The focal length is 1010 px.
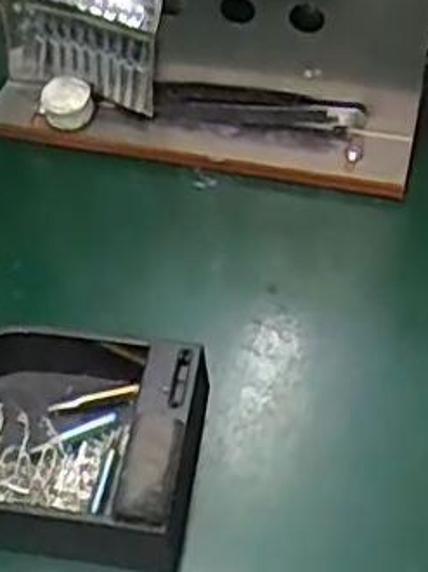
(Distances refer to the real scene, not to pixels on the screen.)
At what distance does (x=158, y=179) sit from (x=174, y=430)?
158mm

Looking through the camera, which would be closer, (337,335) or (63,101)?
(337,335)

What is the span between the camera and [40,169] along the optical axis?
1.568 ft

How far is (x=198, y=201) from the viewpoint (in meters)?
0.460

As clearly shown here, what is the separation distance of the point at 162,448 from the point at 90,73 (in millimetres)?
200

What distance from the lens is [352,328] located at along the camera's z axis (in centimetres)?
41.0

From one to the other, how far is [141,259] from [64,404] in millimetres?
85

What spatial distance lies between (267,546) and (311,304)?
10.5 centimetres

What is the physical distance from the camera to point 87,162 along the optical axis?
0.477 metres

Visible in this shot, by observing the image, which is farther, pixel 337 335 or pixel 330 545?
pixel 337 335

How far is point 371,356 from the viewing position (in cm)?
40.0

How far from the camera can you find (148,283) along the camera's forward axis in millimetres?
432

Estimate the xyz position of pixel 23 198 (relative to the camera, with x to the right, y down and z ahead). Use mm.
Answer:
(-89, -41, 466)

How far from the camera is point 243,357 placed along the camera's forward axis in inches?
16.03

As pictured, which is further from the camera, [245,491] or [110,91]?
[110,91]

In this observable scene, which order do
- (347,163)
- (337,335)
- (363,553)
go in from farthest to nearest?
(347,163)
(337,335)
(363,553)

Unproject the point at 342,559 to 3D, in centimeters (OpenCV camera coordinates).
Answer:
(4.4, 9.5, 35.6)

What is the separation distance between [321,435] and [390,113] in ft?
0.513

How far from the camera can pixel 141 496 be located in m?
0.330

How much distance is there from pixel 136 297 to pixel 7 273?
5.7 centimetres

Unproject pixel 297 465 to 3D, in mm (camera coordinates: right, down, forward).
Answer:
(31, 66, 377)

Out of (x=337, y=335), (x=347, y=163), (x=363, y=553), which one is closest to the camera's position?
(x=363, y=553)

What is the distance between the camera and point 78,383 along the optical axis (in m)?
0.391
